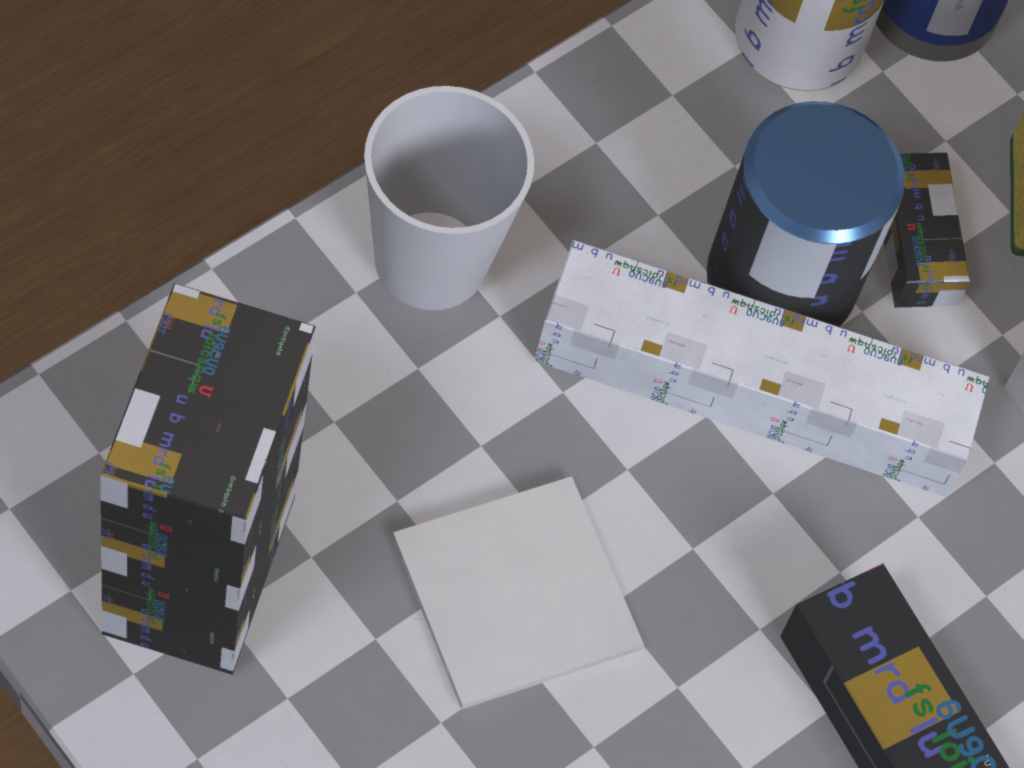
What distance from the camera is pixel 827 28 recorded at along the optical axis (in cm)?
152.3

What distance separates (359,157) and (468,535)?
108.6 centimetres

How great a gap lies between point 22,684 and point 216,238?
3.556 ft

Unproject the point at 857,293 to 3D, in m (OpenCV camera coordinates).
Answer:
(0.163, -0.043, 1.493)

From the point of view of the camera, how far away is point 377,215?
1437mm

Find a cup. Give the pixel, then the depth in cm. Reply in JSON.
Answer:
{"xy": [443, 183], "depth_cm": 150.1}

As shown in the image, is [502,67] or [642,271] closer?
[642,271]

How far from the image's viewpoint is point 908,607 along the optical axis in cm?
141.6

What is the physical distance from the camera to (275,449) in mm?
1286

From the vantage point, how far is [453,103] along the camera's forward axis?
1.450 meters

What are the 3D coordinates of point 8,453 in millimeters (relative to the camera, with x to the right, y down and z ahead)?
(-229, 32, 1445)

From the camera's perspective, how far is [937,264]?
1512 millimetres

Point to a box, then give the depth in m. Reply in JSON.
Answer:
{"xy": [762, 369], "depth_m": 1.459}

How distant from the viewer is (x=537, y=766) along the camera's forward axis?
4.614ft

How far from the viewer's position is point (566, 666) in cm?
142.3

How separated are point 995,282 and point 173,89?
1103 mm

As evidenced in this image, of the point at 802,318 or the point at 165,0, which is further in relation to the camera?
the point at 165,0

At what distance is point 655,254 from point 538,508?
15.1cm

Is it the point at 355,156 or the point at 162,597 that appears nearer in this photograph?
the point at 162,597
